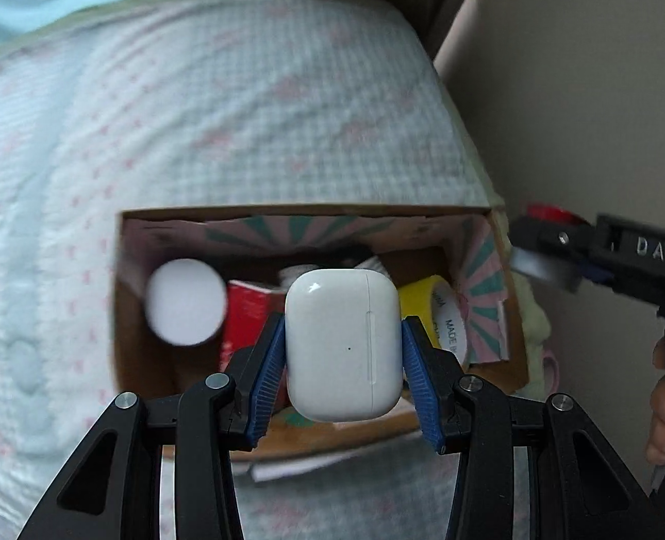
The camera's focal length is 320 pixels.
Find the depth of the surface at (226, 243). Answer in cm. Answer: It's roughly 25.4 cm from the lens.
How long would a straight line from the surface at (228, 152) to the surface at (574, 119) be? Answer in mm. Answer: Approximately 526 mm.
